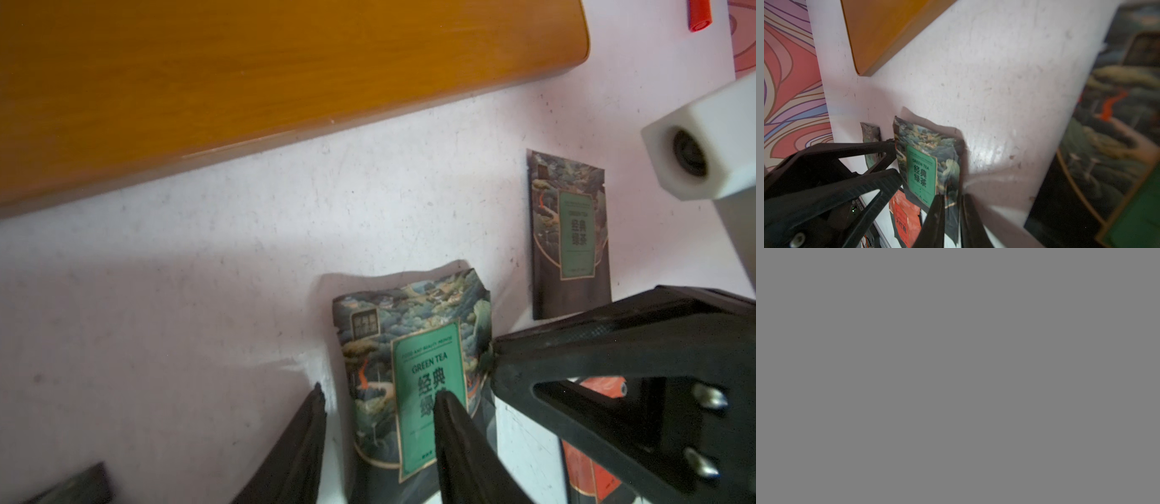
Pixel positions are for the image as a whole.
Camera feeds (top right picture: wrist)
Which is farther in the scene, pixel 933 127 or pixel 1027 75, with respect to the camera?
pixel 933 127

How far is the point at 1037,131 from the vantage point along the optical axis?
62 mm

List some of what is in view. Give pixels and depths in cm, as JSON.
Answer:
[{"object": "green tea bag", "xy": [922, 171], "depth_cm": 11.8}]

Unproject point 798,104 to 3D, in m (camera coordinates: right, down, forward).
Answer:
(-0.495, -0.056, 0.436)

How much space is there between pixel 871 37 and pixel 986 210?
0.166 metres

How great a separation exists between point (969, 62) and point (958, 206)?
0.094 meters

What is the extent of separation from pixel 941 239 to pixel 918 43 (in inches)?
4.73

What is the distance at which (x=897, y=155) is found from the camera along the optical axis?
0.135m

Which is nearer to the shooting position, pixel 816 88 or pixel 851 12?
pixel 851 12

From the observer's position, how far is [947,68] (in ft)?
0.289

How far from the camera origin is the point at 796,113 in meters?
0.436

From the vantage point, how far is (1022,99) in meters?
0.064

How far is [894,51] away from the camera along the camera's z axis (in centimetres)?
12.1

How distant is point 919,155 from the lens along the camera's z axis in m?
0.116

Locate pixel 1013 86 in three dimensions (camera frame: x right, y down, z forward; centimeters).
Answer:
(2.7, -1.7, 6.5)

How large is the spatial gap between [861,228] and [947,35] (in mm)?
147

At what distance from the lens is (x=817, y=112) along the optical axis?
472 mm

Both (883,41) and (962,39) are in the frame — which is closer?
(962,39)
